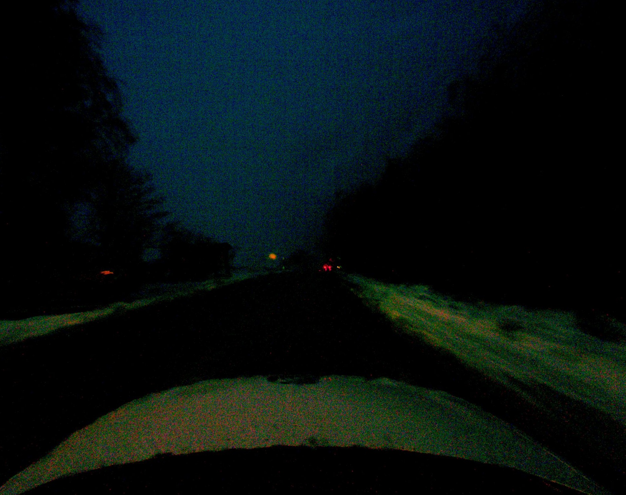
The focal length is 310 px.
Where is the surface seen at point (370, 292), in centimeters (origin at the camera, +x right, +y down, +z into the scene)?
(219, 175, 1225)

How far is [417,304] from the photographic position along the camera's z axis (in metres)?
9.14

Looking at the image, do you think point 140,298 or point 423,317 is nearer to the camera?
point 423,317

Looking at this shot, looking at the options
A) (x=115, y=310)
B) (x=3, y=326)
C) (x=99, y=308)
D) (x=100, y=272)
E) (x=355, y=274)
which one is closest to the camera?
(x=3, y=326)

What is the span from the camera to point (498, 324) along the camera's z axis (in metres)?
5.75

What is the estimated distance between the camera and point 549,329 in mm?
5429

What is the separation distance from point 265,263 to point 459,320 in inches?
1541

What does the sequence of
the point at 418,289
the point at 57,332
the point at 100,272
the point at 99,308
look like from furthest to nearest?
the point at 418,289, the point at 100,272, the point at 99,308, the point at 57,332

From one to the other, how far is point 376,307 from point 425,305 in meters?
1.33

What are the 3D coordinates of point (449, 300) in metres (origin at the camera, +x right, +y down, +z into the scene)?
(3.90, 1.55, 9.35)

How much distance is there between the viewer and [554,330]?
534 centimetres

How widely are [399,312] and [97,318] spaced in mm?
7499

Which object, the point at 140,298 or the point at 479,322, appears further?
the point at 140,298

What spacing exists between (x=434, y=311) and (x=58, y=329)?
8.53 metres

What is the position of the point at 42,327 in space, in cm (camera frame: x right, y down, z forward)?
(-597, 174, 640)

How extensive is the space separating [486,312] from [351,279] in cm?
1379

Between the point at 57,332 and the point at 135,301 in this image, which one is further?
the point at 135,301

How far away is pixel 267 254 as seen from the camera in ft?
147

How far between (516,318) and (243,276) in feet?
73.0

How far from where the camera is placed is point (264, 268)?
44.5 metres

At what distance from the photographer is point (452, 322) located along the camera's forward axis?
6607 millimetres

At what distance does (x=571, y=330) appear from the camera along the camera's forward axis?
17.5 feet

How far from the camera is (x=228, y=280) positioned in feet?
71.3
